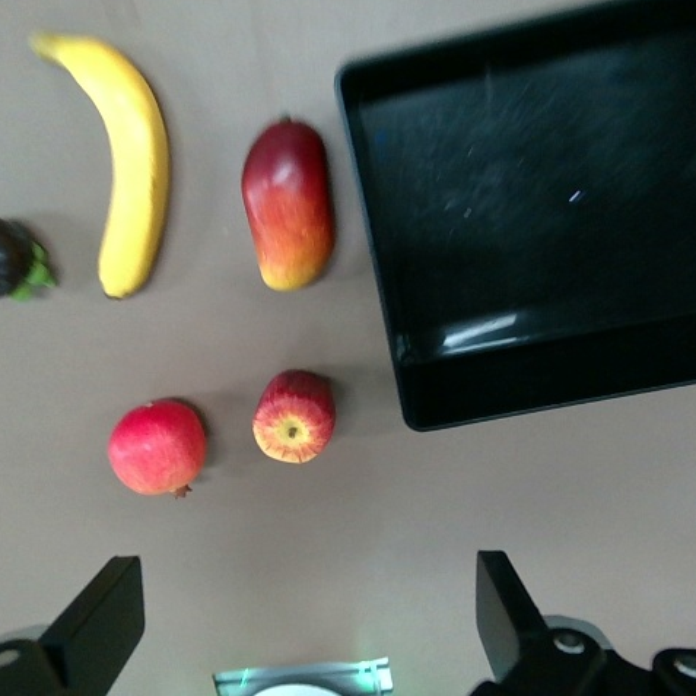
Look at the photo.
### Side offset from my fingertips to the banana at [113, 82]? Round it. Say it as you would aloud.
left by fifteen centimetres

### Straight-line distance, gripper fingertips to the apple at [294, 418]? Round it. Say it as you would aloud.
twenty-eight centimetres

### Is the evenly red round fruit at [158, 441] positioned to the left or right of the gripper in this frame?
left

